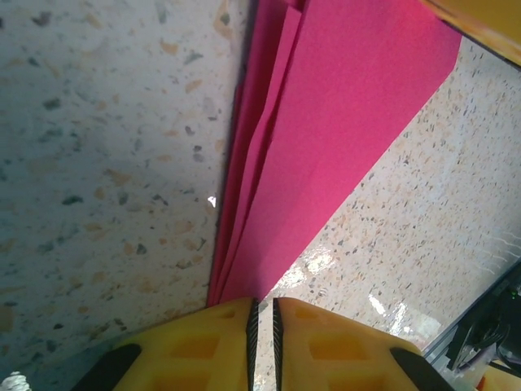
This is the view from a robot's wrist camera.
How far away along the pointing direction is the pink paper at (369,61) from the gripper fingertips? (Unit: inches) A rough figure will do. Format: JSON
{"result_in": 1}
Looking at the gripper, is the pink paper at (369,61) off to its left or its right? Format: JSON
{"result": "right"}
